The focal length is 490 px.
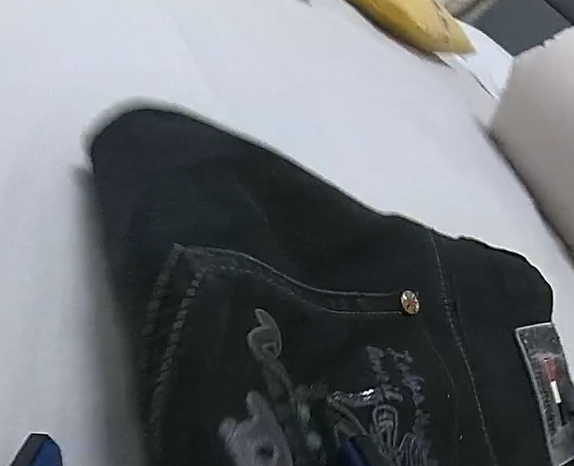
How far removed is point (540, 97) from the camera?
0.72 m

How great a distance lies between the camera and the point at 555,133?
2.346 feet

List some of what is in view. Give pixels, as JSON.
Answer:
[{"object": "waistband label", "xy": [548, 393]}, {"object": "pants", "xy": [334, 360]}, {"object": "embroidered back pocket", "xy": [292, 376]}]

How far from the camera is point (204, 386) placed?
0.12m

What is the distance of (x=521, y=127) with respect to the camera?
0.77 m

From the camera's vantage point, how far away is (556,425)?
8.73 inches
